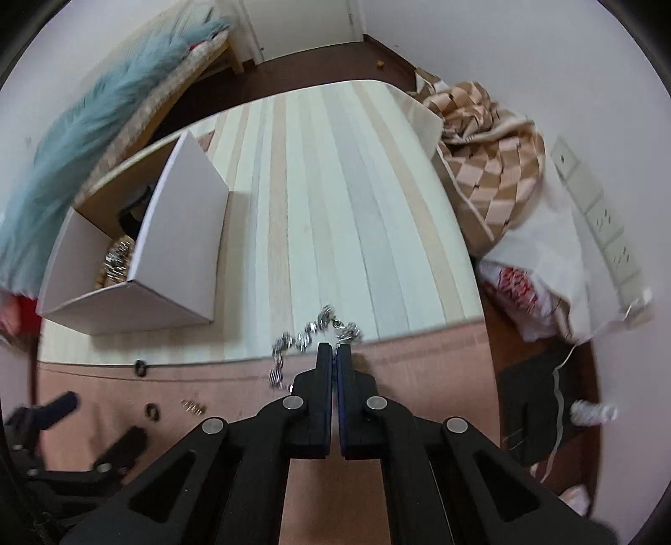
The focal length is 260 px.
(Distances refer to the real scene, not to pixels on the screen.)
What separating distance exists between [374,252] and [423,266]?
0.031 m

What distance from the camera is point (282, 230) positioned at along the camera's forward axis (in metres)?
0.173

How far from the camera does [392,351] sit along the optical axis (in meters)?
0.131

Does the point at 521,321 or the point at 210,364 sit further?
the point at 521,321

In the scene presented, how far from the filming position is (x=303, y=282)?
6.12 inches

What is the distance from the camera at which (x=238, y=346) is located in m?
0.146

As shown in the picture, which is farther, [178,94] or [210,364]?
[178,94]

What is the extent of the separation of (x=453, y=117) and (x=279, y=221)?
55.7 cm

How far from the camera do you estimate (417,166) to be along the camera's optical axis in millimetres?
179

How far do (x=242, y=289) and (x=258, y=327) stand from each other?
0.029 metres

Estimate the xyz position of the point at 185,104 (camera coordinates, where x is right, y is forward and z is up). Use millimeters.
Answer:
(-1166, 1414, 1422)

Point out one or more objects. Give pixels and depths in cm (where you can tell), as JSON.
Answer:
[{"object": "silver chain", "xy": [313, 329]}, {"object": "table", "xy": [348, 201], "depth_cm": 17.4}, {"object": "checkered cloth", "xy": [491, 168], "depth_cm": 46.1}]

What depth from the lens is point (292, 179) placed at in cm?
19.2

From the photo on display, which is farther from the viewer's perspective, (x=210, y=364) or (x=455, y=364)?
(x=210, y=364)

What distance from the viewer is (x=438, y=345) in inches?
5.05

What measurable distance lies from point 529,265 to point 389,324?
16.43 inches

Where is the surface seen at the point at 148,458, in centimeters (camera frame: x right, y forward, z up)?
(-13.7, 12.2, -12.8)

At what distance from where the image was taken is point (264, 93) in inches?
46.22
